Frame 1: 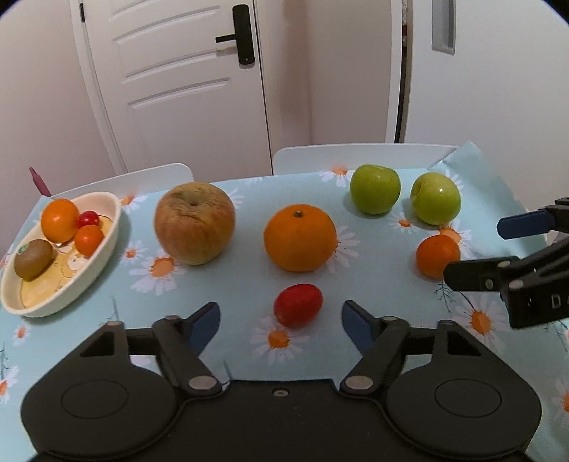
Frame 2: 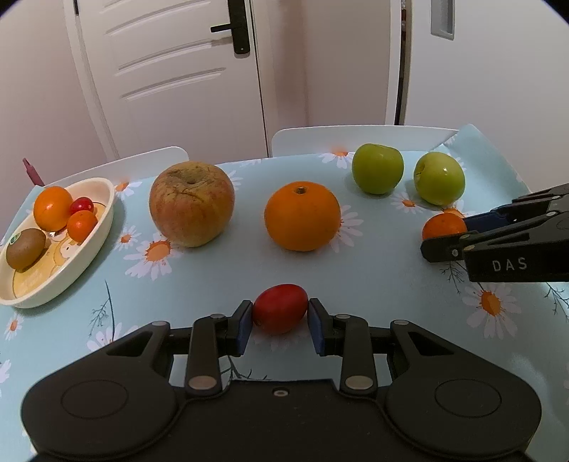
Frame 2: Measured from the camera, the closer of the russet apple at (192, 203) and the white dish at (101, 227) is the russet apple.
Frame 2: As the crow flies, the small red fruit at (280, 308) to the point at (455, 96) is 17 inches.
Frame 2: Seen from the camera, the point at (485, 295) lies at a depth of 6 inches.
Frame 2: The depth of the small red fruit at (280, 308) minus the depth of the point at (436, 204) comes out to -4 inches.
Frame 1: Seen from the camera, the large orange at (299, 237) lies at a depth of 8 inches.
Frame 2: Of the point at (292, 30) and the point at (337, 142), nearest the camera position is the point at (337, 142).
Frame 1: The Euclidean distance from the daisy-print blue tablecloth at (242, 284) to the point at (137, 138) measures 48 inches.
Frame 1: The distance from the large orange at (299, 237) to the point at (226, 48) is 41 inches.
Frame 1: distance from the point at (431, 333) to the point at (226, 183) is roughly 11 inches
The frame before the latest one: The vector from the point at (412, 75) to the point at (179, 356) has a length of 17 inches.
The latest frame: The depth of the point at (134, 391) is 2 inches.
